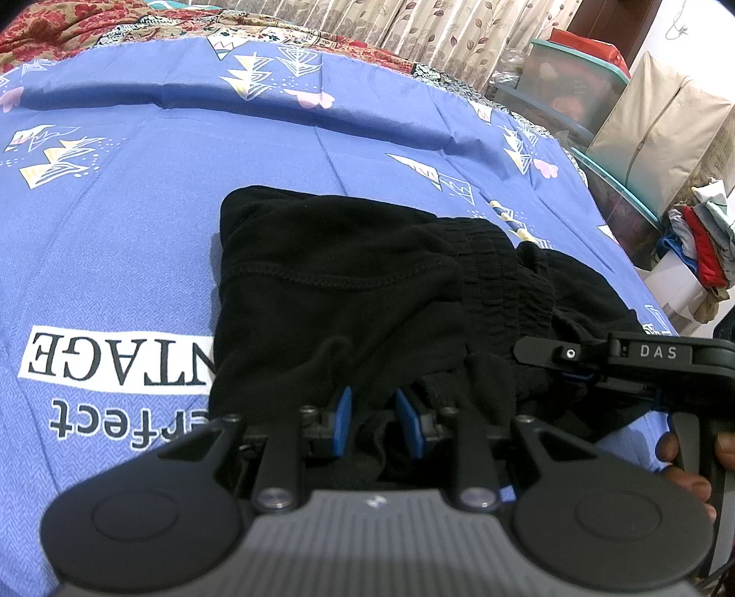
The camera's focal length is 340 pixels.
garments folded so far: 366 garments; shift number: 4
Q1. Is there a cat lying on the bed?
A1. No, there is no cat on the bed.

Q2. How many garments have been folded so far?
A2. So far, 366 garments have been folded.

Q3. Give the depth of the black pants at (x=340, y=294) relative to the camera. Roughly is fine. Use a full sentence.
A3. The estimated depth of the black pants at (x=340, y=294) from the camera is 159 millimeters.

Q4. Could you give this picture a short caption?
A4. Dark garment on a printed bed

Q5. Checking: how far is the blue bedsheet at (x=137, y=220) from my camera right now? Roughly is fine. Use a full sentence.
A5. In camera coordinates, the blue bedsheet at (x=137, y=220) has a depth of 196 millimeters.

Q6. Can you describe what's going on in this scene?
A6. A piece of black clothing lies bunched up on a blue sheet printed with triangles, hearts and lettering. A gripper with blue-tipped fingers is in the foreground, and a hand is holding another device at the right. Behind the bed are patterned curtains, clear storage bins and a pile of clothes.

